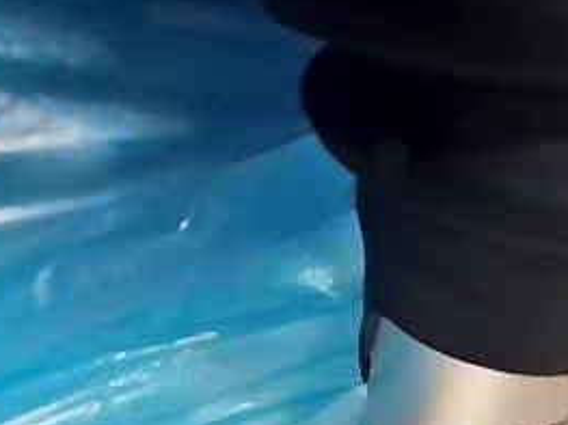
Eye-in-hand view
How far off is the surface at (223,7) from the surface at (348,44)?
approx 1.4 inches
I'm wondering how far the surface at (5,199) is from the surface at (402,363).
3.2 inches or so.
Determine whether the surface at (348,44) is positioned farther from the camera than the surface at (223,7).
No
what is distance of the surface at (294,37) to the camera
Looks like 5.4 inches.
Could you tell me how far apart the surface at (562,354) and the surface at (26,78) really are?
It's about 4.3 inches.
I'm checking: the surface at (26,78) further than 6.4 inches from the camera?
No
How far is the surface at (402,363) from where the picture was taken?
5.1 inches.
